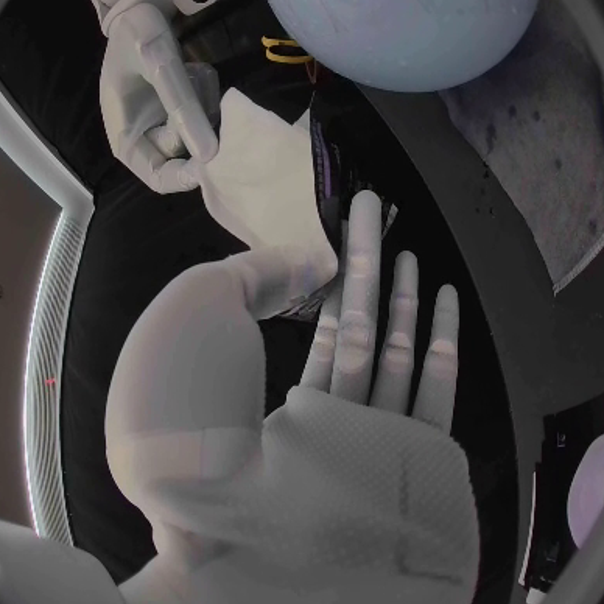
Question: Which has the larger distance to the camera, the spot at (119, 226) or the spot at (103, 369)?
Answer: spot at (119, 226)

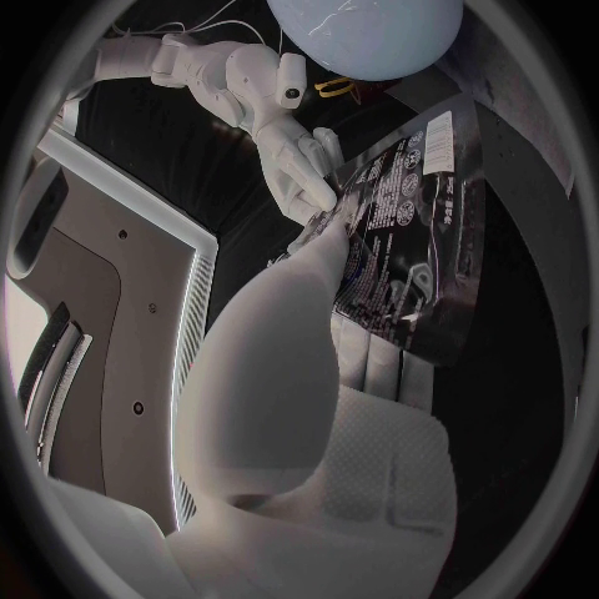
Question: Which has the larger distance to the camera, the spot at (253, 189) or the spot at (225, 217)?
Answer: spot at (225, 217)

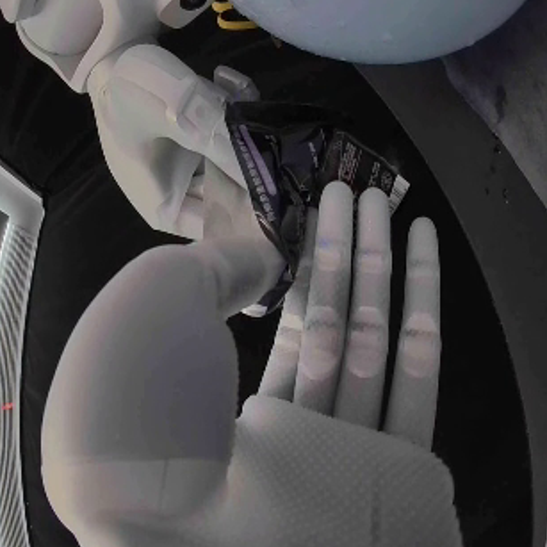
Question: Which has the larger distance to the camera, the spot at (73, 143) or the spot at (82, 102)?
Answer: spot at (73, 143)

